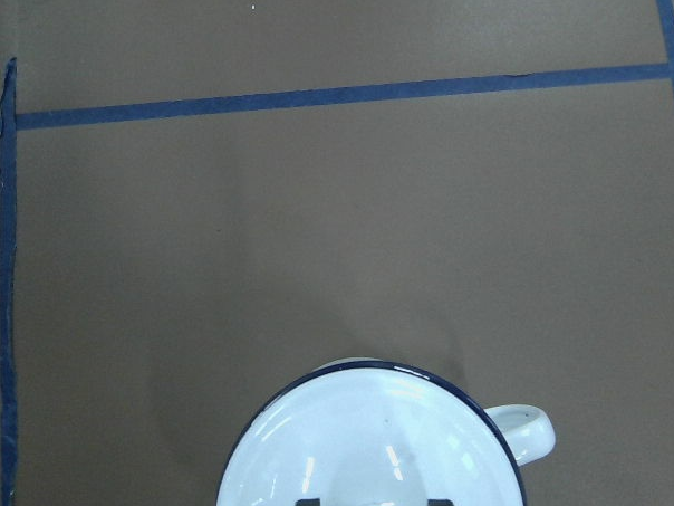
The camera's distance to the white round lid at (366, 442) comes out to 0.197 m.
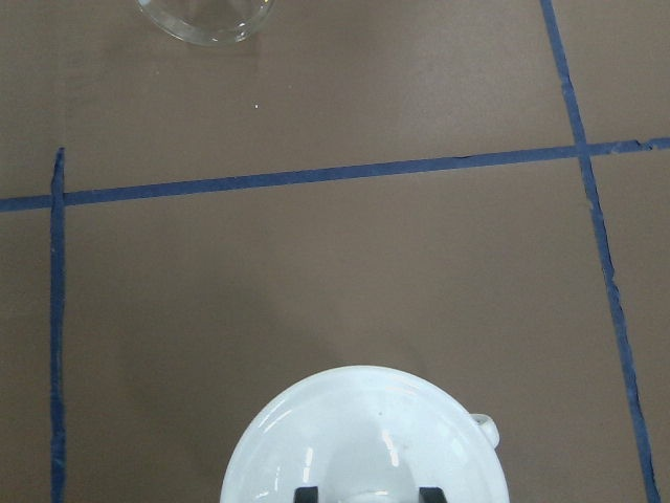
The camera's distance to pixel (624, 41) comes out to 0.399 m.
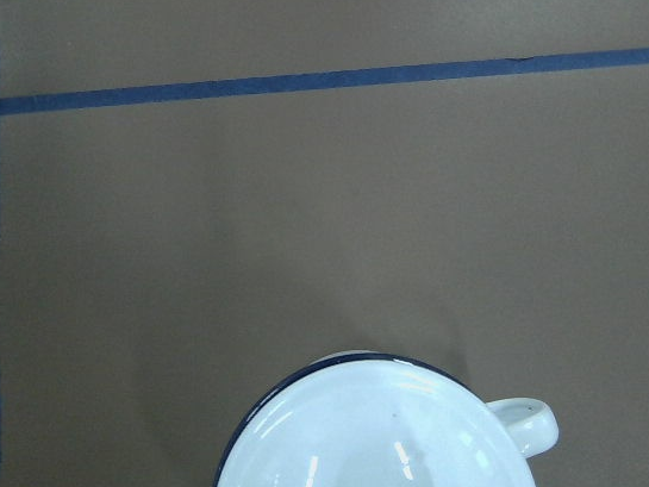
The camera's distance to the white round lid at (379, 445) comes out to 0.200 m.
